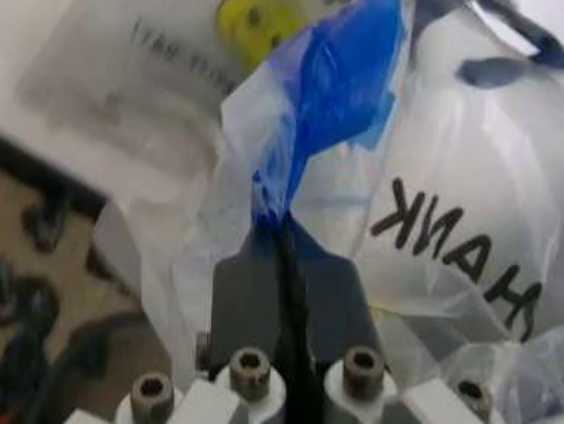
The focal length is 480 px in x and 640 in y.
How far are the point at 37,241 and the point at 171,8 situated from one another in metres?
0.352

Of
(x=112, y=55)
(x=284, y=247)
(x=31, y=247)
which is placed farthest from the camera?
(x=31, y=247)

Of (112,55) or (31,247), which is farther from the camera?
(31,247)

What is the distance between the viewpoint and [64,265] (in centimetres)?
62.9

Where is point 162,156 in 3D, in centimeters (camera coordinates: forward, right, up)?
(52.2, -13.0, 4.5)

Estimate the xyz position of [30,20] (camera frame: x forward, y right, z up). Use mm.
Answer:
(449, -242, 139)

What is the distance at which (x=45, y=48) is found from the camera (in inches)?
14.64

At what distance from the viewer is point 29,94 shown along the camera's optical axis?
0.400 meters

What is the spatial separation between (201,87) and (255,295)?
15.32 inches

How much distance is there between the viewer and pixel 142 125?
475 millimetres

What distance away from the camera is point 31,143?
567 millimetres

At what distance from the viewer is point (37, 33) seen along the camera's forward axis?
1.509ft

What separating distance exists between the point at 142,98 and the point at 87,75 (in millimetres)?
60

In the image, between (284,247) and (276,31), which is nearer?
(284,247)

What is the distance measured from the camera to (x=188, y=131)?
0.515m

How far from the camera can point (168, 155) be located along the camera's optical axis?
0.526 m

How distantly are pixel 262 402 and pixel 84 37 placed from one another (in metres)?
0.349

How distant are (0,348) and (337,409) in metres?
0.567

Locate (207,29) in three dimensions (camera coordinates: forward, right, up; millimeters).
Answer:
(426, -65, 120)

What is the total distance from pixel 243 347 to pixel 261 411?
0.013 meters

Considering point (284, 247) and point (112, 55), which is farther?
point (112, 55)

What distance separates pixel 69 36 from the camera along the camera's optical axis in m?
0.369

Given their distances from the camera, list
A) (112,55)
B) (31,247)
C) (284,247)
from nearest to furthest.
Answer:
1. (284,247)
2. (112,55)
3. (31,247)
